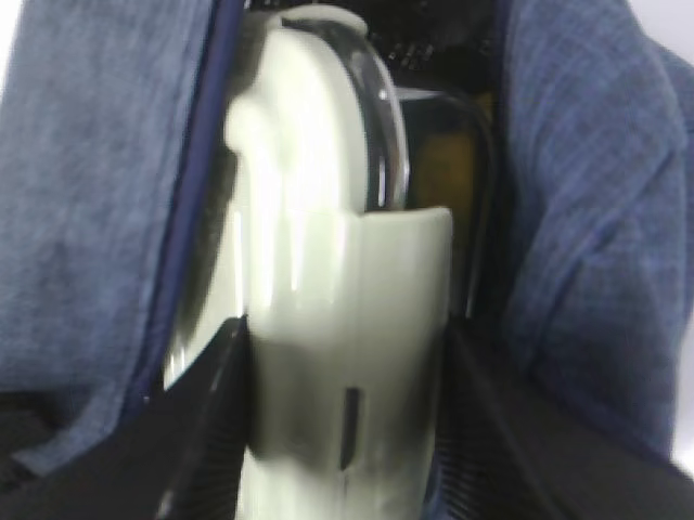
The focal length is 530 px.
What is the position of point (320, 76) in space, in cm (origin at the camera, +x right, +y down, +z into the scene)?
(-0.5, -2.8, 9.0)

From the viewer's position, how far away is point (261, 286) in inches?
3.83

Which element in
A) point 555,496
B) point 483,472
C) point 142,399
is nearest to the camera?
point 555,496

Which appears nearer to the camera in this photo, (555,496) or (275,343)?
(555,496)

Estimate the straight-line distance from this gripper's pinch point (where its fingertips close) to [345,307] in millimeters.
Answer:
32

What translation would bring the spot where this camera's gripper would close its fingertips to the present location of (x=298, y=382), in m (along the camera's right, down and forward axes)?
(-0.008, 0.000, -0.024)

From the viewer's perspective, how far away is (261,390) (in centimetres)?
10.2

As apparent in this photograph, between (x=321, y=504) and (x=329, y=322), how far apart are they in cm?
3.7

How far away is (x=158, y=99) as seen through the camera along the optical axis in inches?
3.93

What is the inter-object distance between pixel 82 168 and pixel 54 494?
0.219 feet

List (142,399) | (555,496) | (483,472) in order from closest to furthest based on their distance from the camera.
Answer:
1. (555,496)
2. (483,472)
3. (142,399)

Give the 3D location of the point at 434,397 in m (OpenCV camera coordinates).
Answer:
(0.017, 0.032, 0.109)

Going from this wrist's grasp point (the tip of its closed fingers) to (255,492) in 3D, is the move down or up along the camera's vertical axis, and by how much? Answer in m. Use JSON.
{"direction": "down", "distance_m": 0.026}

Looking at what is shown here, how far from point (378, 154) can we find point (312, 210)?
0.015 m

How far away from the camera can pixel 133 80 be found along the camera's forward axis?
0.333 ft

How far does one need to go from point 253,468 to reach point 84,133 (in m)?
0.074

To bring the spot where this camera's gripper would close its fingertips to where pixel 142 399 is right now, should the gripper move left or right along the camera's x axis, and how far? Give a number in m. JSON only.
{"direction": "left", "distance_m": 0.051}

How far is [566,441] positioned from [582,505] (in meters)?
0.016

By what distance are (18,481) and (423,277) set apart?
0.135 meters

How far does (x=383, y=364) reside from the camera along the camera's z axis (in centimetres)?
9.5

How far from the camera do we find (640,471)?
0.209ft

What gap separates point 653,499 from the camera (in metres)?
0.057

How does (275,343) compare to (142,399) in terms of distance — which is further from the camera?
(142,399)

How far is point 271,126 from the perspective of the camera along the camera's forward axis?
0.311 feet

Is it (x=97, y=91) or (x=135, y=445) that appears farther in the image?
(x=97, y=91)

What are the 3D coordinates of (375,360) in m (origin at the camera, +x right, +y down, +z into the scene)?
(0.005, 0.021, 0.094)

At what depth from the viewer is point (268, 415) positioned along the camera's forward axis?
102 millimetres
